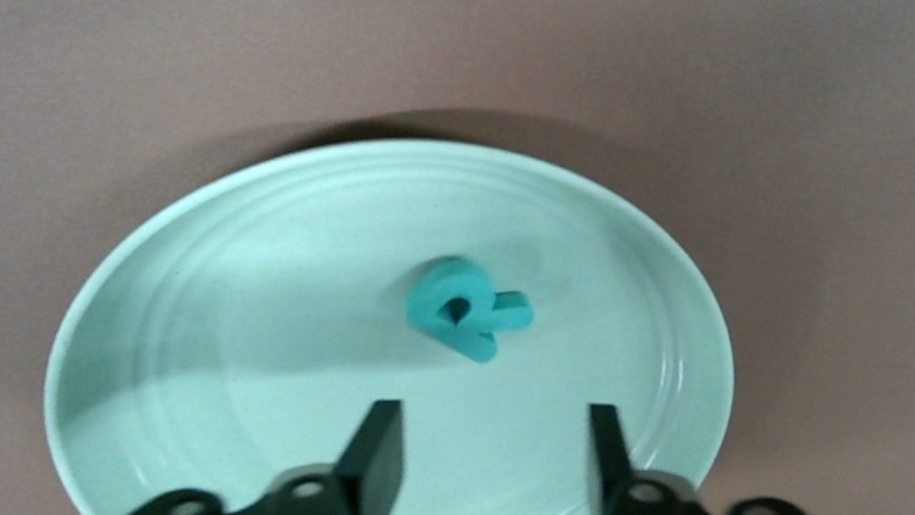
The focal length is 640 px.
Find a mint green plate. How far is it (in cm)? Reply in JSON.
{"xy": [225, 348], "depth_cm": 19.6}
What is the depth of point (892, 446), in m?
0.272
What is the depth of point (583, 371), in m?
0.219
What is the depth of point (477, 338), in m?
0.195
